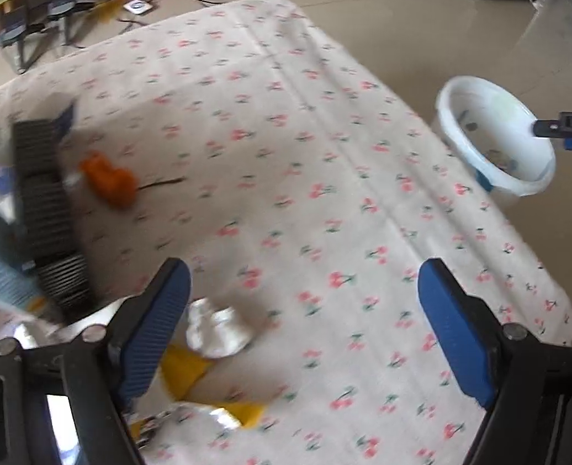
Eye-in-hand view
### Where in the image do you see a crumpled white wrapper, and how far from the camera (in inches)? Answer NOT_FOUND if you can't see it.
(218, 327), 8 in

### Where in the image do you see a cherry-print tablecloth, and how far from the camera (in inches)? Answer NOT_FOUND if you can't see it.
(290, 159), 11 in

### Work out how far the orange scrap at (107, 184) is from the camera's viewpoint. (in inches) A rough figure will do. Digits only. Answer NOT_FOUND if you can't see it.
9

